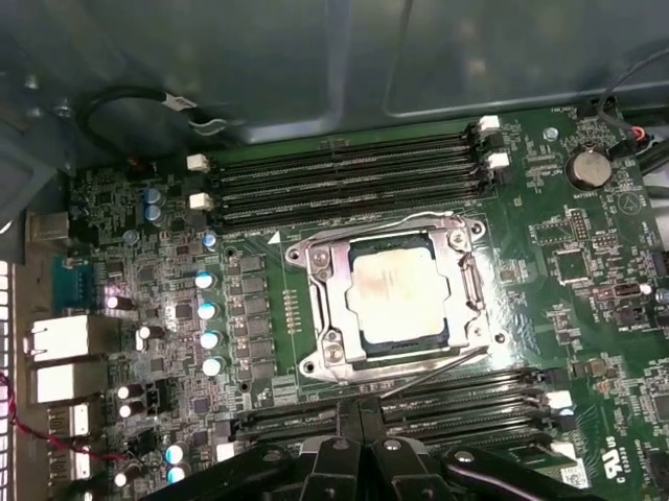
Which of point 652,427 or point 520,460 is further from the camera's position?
point 652,427

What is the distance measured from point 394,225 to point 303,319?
6.6 cm

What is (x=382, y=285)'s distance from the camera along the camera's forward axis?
20.0 cm

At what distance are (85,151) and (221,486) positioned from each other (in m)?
0.17

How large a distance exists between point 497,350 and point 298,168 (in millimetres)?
135

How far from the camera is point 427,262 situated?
7.97 inches

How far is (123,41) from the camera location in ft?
0.47

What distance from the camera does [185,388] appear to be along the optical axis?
198 millimetres

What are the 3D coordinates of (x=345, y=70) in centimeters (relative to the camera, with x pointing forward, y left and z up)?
(17.6, -0.6, 7.9)

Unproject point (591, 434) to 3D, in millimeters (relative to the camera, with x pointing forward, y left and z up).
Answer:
(194, -123, -85)

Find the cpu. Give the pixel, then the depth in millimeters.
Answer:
(398,292), 199 millimeters

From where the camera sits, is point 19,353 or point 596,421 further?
point 596,421

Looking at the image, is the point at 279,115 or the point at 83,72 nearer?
the point at 83,72

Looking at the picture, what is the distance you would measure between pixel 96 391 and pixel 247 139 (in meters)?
0.14

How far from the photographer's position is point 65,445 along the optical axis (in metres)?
0.18

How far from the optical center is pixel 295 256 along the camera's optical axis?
0.692ft

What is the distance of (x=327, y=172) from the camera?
216mm

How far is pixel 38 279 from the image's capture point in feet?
0.60

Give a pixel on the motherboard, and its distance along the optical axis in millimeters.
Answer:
(585, 261), 211 millimeters
